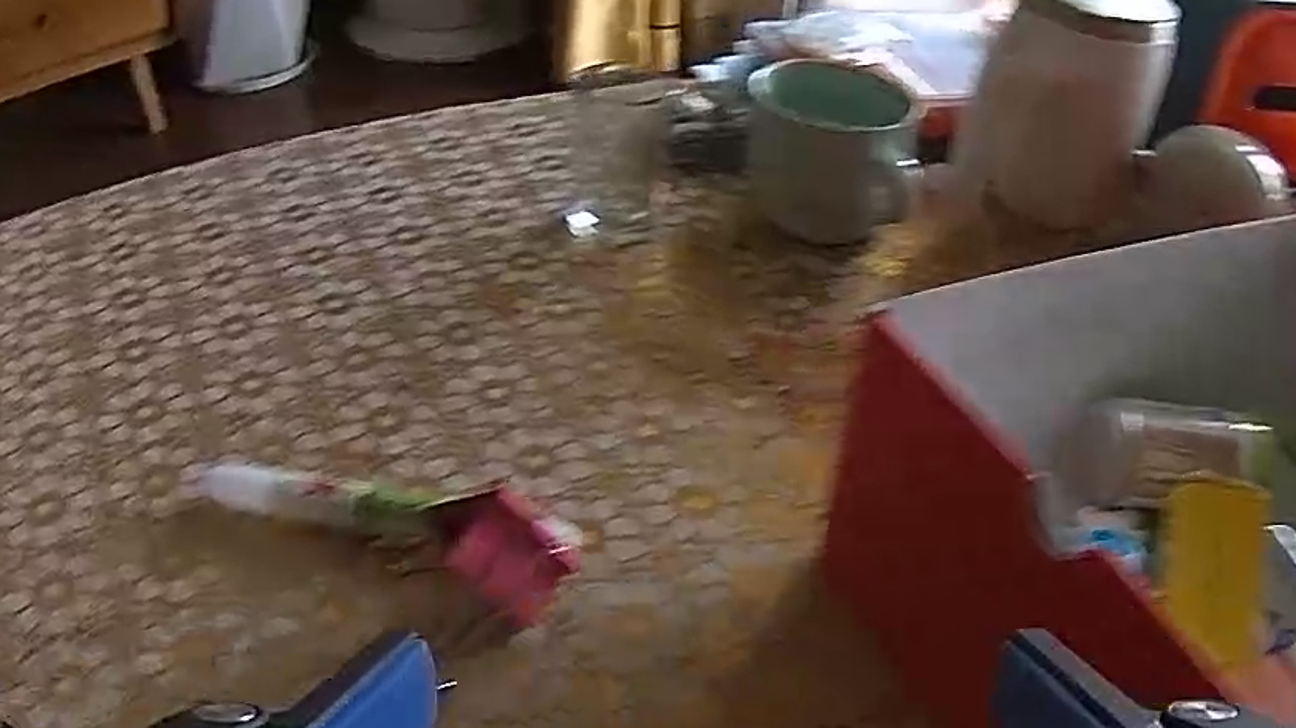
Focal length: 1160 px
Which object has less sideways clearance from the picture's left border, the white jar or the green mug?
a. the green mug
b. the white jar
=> a
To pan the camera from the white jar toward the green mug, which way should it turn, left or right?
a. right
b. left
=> b
